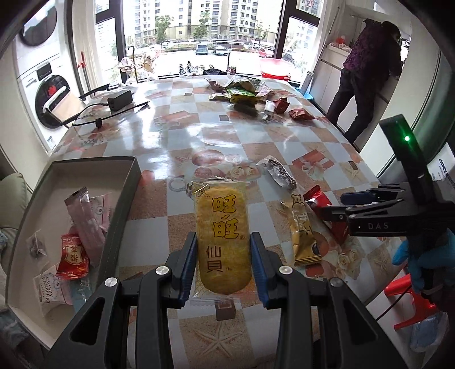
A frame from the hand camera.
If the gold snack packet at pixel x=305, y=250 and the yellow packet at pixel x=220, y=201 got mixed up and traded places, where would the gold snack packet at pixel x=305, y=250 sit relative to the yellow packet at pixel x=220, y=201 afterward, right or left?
Left
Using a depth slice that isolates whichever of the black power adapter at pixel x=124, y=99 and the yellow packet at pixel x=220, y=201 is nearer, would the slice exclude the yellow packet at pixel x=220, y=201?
No
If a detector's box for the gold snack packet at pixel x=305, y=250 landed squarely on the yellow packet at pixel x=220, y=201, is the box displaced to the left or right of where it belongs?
Left
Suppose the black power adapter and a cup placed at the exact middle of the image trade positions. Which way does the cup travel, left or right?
Left
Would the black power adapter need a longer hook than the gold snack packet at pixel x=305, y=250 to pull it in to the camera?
Yes
